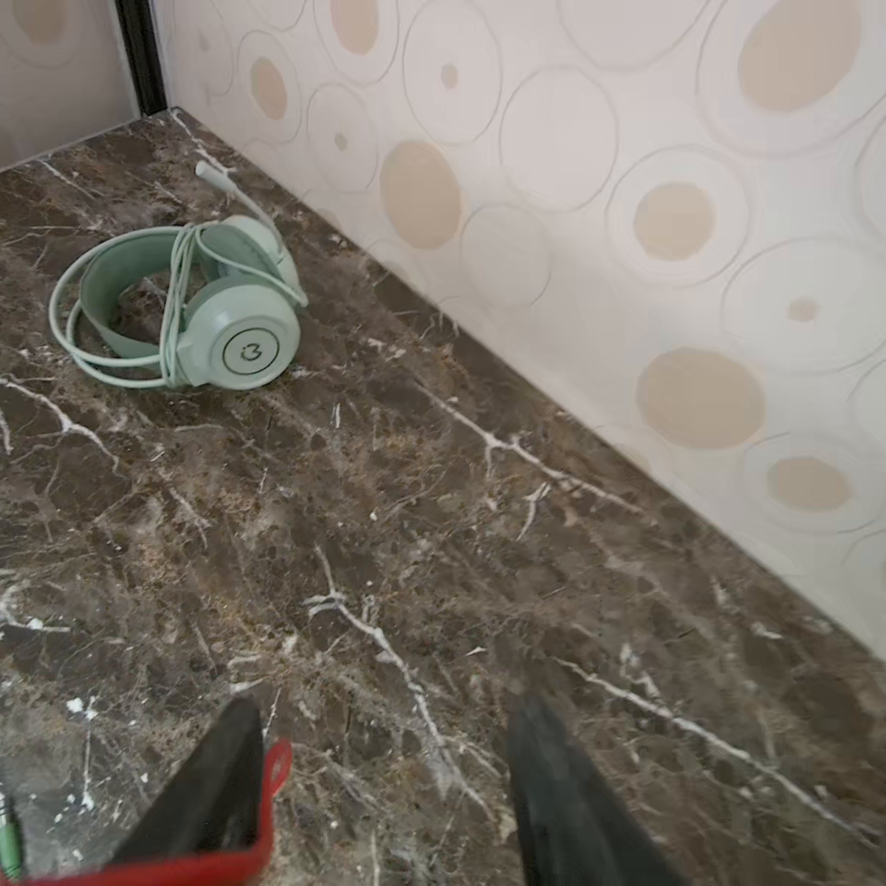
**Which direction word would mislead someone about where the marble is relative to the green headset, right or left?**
right

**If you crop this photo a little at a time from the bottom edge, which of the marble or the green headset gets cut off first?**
the marble

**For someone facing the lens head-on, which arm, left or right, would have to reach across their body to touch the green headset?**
left

